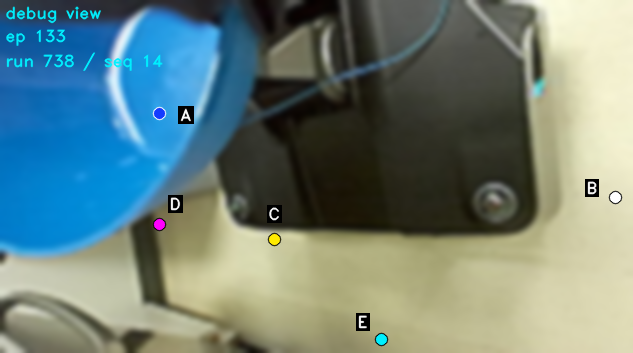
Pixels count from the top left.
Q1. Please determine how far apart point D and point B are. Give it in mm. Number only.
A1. 1553

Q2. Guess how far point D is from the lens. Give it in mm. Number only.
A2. 1544

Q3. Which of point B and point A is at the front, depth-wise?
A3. point A

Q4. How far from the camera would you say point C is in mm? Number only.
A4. 1163

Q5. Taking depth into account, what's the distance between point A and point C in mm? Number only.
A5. 1013

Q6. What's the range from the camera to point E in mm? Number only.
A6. 987

